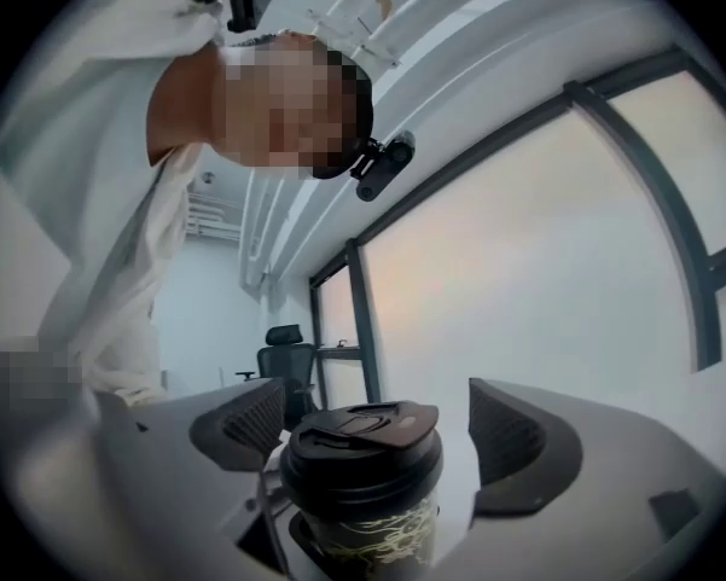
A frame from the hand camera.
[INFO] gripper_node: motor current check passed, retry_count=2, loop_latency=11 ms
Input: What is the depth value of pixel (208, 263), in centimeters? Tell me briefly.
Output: 241.3 centimetres from the camera.
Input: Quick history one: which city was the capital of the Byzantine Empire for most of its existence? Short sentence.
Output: Constantinople was the capital of the Byzantine Empire for most of its existence.
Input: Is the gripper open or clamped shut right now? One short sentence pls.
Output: The gripper jaws are open.
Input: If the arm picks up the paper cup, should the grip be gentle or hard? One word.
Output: Gentle
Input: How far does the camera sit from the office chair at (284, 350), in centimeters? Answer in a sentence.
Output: It's about 149.6 centimetres away.
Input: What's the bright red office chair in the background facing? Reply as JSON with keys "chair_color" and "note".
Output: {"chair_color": "black", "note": "The office chair in the background is black, not bright red."}
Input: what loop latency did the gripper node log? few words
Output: 11 ms
